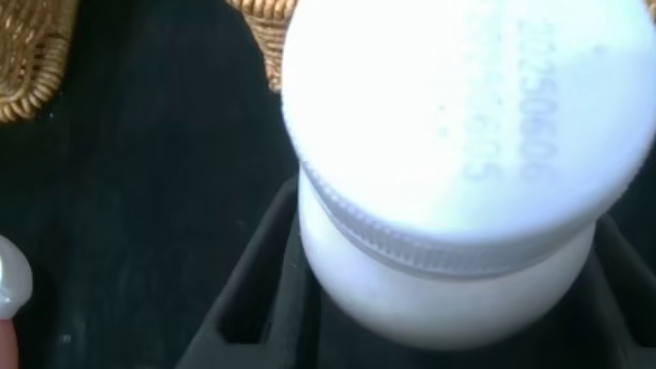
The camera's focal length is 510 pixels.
Query: Tell me the distance between the camera and the spot at pixel [242, 216].
Result: ~20.4 centimeters
Query: How much farther from the camera is the spot at pixel [234, 81] than the spot at pixel [613, 183]?
Result: ~16.5 centimeters
Query: Depth estimate for the spot at pixel [8, 50], please.
Result: ~21.7 centimeters
Query: how far away is the spot at pixel [613, 183] from the spot at pixel [234, 81]
Result: ~18.6 centimeters
Query: The spot at pixel [86, 163] — depth?
Result: ~22.3 centimeters
Query: If you stretched a string from the spot at pixel [2, 245] straight to the spot at pixel [86, 163], how long would it be?
Result: ~4.4 centimeters
Query: Give the depth of the spot at pixel [2, 245] relative to the camera.
Result: ~19.8 centimeters
